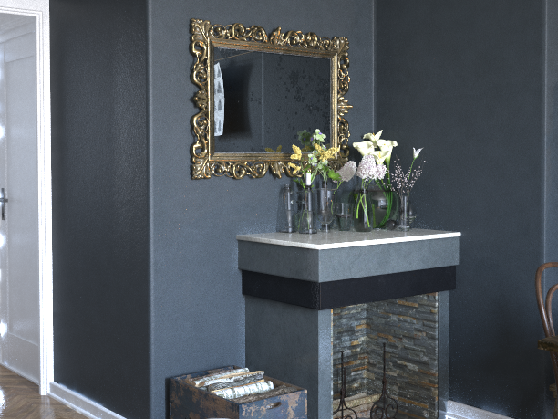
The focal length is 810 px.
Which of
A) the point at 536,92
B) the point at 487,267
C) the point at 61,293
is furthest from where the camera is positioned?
the point at 61,293

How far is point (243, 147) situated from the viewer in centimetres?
407

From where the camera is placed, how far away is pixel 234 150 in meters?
4.03

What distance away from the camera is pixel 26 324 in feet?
16.5

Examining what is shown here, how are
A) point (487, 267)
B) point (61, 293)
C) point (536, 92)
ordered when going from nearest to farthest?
1. point (536, 92)
2. point (487, 267)
3. point (61, 293)

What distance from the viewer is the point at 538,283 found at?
10.8 feet

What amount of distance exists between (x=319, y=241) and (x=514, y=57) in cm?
131

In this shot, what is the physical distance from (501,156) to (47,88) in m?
2.51

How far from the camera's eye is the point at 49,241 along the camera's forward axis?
4.60m

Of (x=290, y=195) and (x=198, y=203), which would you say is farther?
(x=290, y=195)

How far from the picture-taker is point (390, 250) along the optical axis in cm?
393

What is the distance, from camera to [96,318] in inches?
166

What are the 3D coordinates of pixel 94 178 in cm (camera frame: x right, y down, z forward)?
(-96, -16, 418)

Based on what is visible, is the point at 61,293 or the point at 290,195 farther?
the point at 61,293

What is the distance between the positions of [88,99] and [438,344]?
7.32ft

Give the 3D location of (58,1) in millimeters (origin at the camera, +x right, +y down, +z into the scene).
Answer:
(-1228, -1160, 4431)

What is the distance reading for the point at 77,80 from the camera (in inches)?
169

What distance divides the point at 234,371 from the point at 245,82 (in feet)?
4.65

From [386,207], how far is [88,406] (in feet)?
6.20

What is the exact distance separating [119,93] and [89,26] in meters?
0.49

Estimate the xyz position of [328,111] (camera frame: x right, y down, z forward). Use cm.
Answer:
(27, -53, 442)

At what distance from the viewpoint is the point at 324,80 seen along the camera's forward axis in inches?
173

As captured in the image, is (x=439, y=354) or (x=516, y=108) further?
(x=439, y=354)
